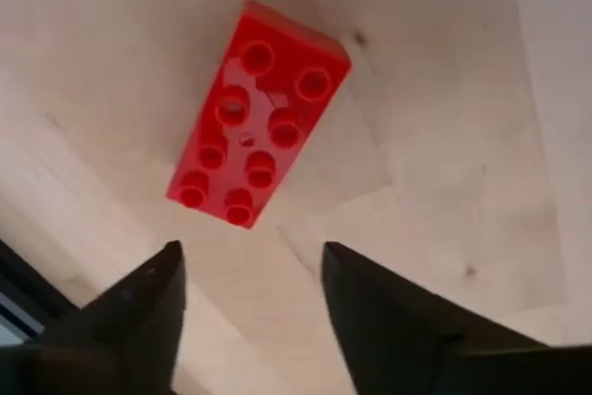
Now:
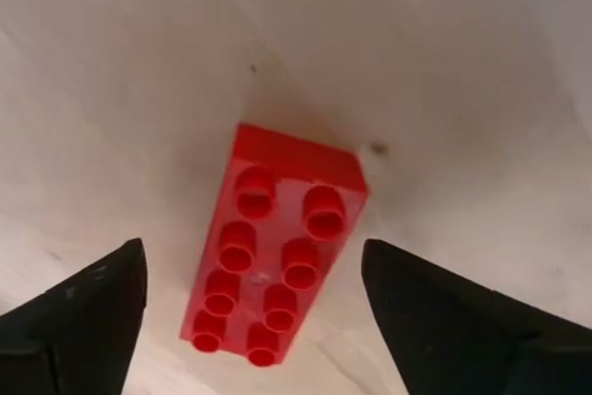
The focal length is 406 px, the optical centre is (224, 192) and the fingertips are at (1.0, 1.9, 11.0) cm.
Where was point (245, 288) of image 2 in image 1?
[233, 146]
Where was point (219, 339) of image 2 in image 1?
[203, 194]
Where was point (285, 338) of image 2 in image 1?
[261, 198]
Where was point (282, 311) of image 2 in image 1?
[264, 170]
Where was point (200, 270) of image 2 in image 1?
[193, 135]
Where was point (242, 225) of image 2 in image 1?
[241, 84]
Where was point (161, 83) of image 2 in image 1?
out of view
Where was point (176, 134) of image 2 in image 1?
[185, 4]
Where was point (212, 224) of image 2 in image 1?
[211, 91]
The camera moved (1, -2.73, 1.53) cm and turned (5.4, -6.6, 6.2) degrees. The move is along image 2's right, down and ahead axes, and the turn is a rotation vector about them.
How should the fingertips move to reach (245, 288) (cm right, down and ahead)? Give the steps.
In image 1: (233, 146)
Lens distortion: small
Without the rotation = (233, 146) rotated by (-5.4, 6.6, -6.2) degrees = (277, 181)
Shift in y = 181 - 288 = -107 px
Pixels from centre = 181 - 192 = -11 px
Depth = (focal length × move down - pixels from centre × move ahead) / shift = (406 × (-2.73) - (-11) × 1.53) / (-107) = (-1108.38 - (-16.83)) / (-107) = -1091.55 / (-107) = 10.2 cm
Right of the camera = (x - centre x) × depth / focal length = (245 - 224) × 10.2 / 406 = 0.5 cm
Down from the camera = (y - centre y) × depth / focal length = (288 - 192) × 10.2 / 406 = 2.4 cm
From the fingertips = (right, down, depth) - fingertips = (0.5, 2.4, 10.2) - (1.0, 1.9, 11.0) = (-0.5, 0.5, -0.8) cm
Between the fingers? yes
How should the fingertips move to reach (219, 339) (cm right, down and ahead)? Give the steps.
In image 1: (203, 194)
Lens distortion: small
Without the rotation = (203, 194) rotated by (-5.4, 6.6, -6.2) degrees = (252, 232)
Shift in y = 232 - 339 = -107 px
Pixels from centre = 232 - 192 = 40 px
Depth = (focal length × move down - pixels from centre × move ahead) / shift = (406 × (-2.73) - 40 × 1.53) / (-107) = (-1108.38 - 61.2) / (-107) = -1169.58 / (-107) = 10.9 cm
Right of the camera = (x - centre x) × depth / focal length = (219 - 224) × 10.9 / 406 = -0.1 cm
Down from the camera = (y - centre y) × depth / focal length = (339 - 192) × 10.9 / 406 = 3.9 cm
From the fingertips = (right, down, depth) - fingertips = (-0.1, 3.9, 10.9) - (1.0, 1.9, 11.0) = (-1.1, 2.0, -0.1) cm
Between the fingers? no
